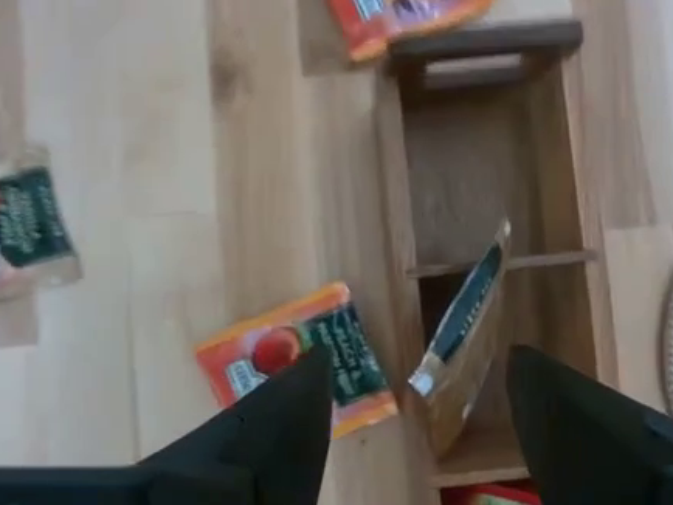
Would the gripper have to move left or right to meet the tan sachet @ (464,343)?
1) right 2) left
=> 1
Quick one: depth of the tan sachet @ (464,343)?
1) 8.0 centimetres 2) 15.0 centimetres
=> 2
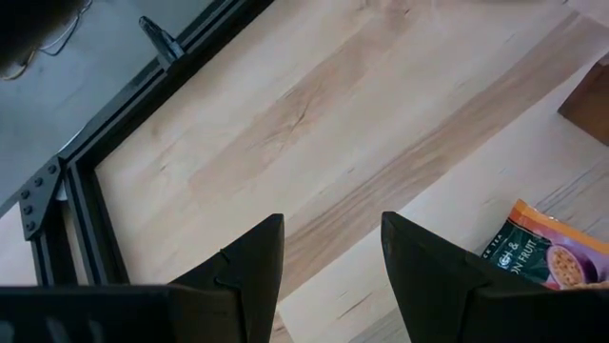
Would the gripper have to move left or right to meet the red-orange sachet @ (547,257)?
1) left 2) right
=> 2
Quick one: depth of the red-orange sachet @ (547,257)?
1) 27.0 centimetres 2) 15.5 centimetres
=> 2
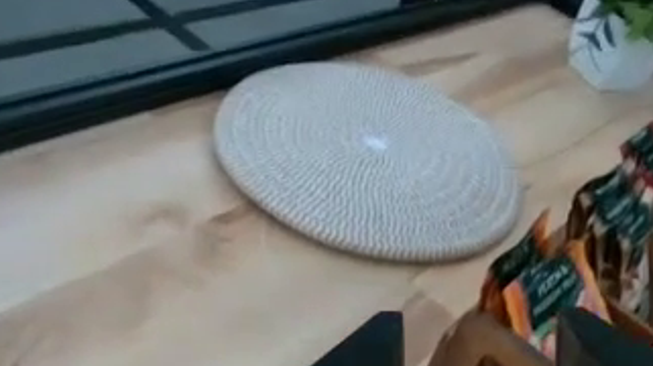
Would the gripper have to move left or right to meet the tea @ (609,232)?
1) right 2) left
=> 1
Quick one: depth of the tea @ (609,232)?
1) 31.7 centimetres 2) 15.1 centimetres 3) 21.9 centimetres 4) 45.9 centimetres
=> 1
